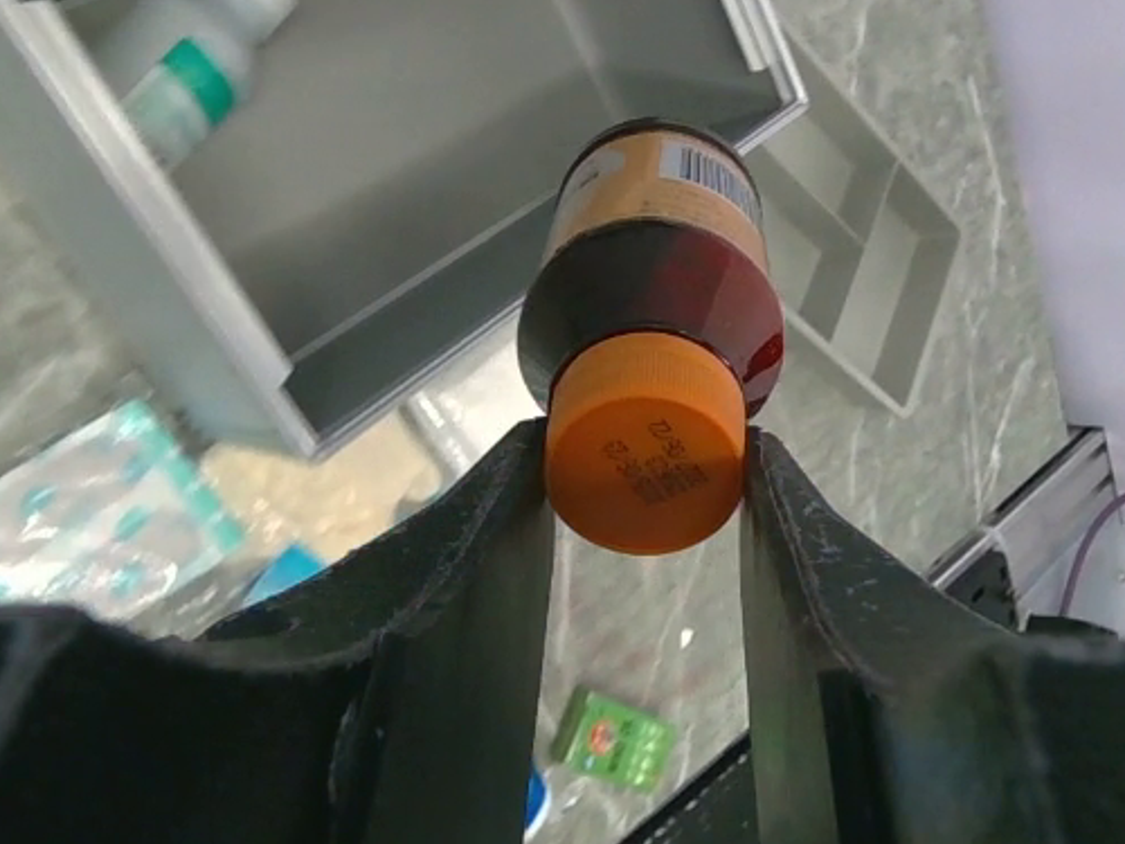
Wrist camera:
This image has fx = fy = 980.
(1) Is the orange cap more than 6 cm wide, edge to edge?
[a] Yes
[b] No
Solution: b
